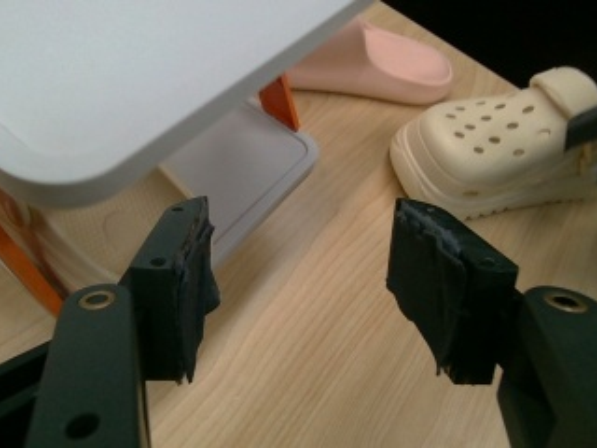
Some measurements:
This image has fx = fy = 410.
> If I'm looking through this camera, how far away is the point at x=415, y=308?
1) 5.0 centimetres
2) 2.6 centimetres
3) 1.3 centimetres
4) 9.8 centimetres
4
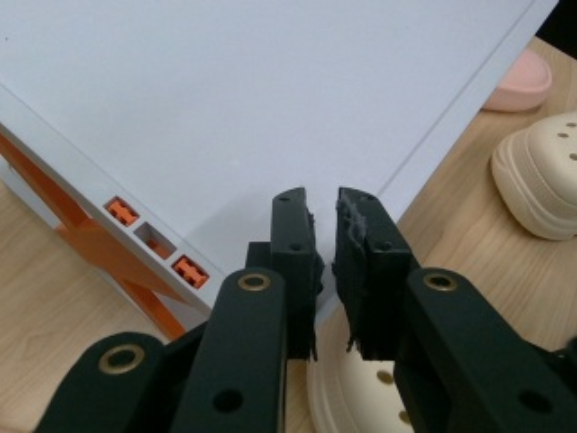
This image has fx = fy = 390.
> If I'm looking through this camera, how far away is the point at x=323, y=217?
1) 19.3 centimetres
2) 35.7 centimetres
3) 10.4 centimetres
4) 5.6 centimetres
3
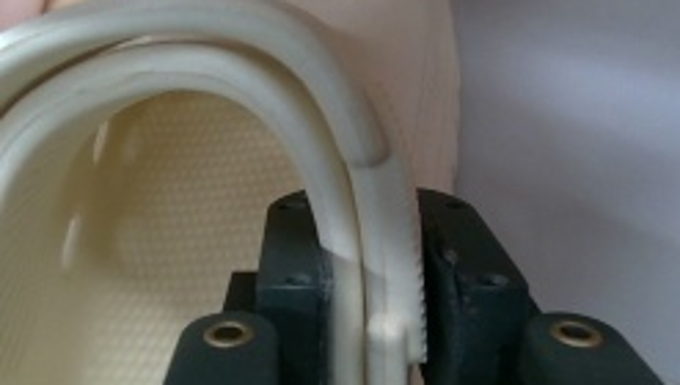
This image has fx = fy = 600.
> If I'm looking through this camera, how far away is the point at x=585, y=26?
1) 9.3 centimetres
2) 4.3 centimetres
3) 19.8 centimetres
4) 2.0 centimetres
3
